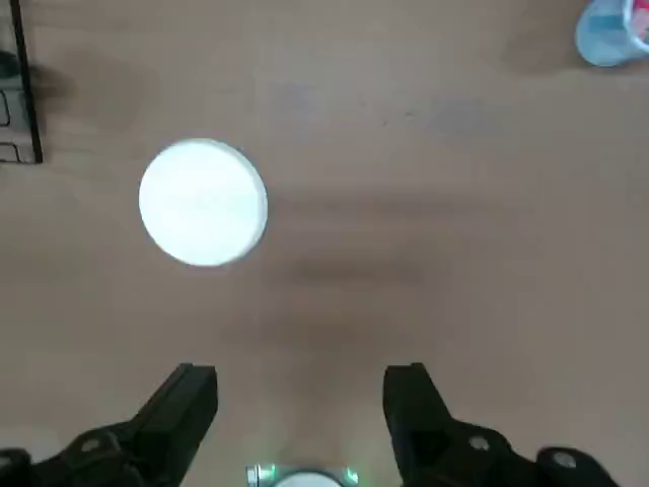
Depth estimate for the spot at pixel (241,207), please. Give it in centimetres. Round it. Use a full sentence.
The camera is separated from the spot at pixel (241,207) by 54 centimeters.
Depth estimate for the spot at pixel (349,254), please. Give it in centimetres. Round it. Use a full sentence.
The camera is separated from the spot at pixel (349,254) by 58 centimeters.
Depth estimate for the white IKEA plate seen at (202,202), please. Give it in centimetres. Round it. Use a full sentence.
The camera is separated from the white IKEA plate seen at (202,202) by 54 centimeters.
